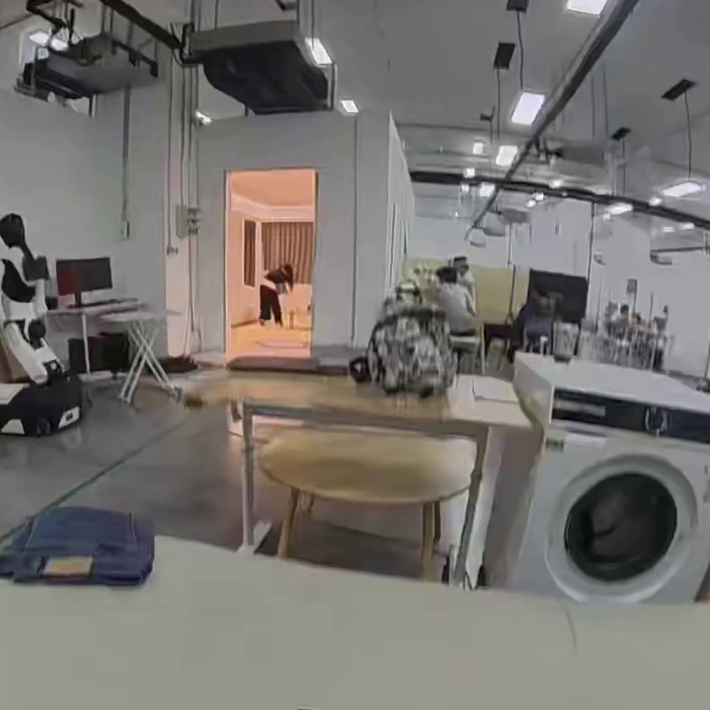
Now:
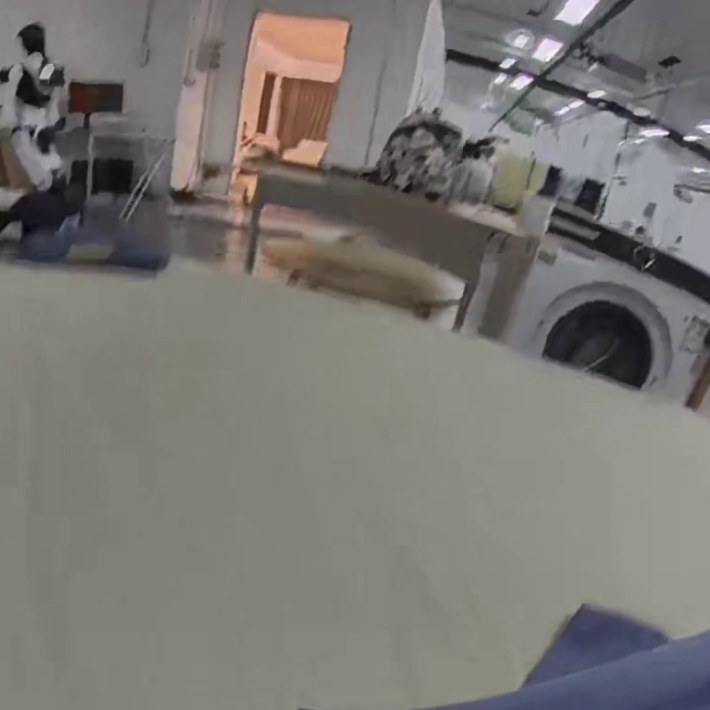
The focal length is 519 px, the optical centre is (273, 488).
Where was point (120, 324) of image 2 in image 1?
[103, 678]
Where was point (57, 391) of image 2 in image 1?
out of view
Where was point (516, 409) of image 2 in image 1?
out of view
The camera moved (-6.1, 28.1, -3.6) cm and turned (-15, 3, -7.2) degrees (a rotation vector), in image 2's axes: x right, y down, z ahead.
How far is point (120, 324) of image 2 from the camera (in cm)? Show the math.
In image 1: (103, 678)
Lens distortion: too large to triangulate
Depth by eye ≈ 69.4 cm
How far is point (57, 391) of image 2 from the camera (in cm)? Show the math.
In image 1: out of view, so can't triangulate
Depth by eye ≈ 53.4 cm
